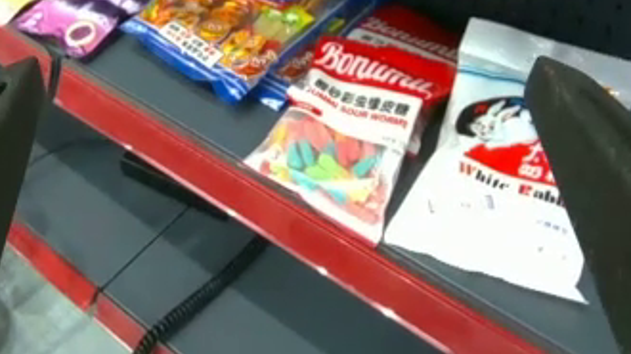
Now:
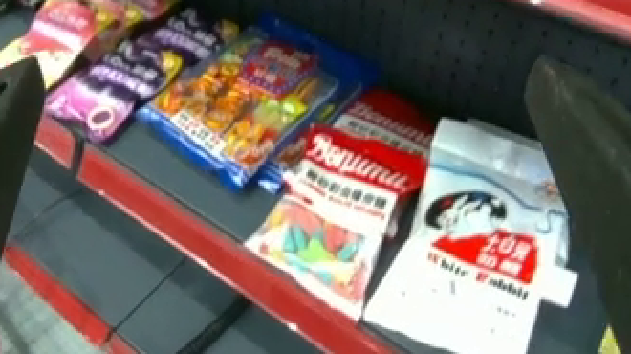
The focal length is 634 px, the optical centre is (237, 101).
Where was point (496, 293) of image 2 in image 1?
[542, 207]
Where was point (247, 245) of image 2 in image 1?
[246, 163]
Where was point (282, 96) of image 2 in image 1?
[285, 6]
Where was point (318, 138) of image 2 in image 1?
[327, 47]
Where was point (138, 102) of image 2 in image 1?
[123, 17]
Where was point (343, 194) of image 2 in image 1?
[357, 103]
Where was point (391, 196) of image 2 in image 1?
[414, 102]
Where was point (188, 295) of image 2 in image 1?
[182, 253]
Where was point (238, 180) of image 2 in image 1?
[235, 93]
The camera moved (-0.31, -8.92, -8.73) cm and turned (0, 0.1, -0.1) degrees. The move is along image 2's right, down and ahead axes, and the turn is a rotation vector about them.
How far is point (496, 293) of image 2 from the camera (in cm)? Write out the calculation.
Match in image 1: (542, 207)
Lens distortion: small
Without the rotation = (542, 207) rotated by (0, -0.1, 0.1) degrees = (540, 207)
Shift in y = 207 - 293 = -86 px
Pixels from centre = 207 - 101 = 106 px
Depth = (focal length × move down - pixels from centre × move ahead) / shift = (634 × (-8.92) - 106 × (-8.73)) / (-86) = (-5655.28 - (-925.38)) / (-86) = -4729.9 / (-86) = 55.0 cm
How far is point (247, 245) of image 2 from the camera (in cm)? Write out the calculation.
Match in image 1: (246, 163)
Lens distortion: small
Without the rotation = (246, 163) rotated by (0, -0.1, 0.1) degrees = (245, 163)
Shift in y = 163 - 245 = -82 px
Pixels from centre = 163 - 101 = 62 px
Depth = (focal length × move down - pixels from centre × move ahead) / shift = (634 × (-8.92) - 62 × (-8.73)) / (-82) = (-5655.28 - (-541.26)) / (-82) = -5114.02 / (-82) = 62.4 cm
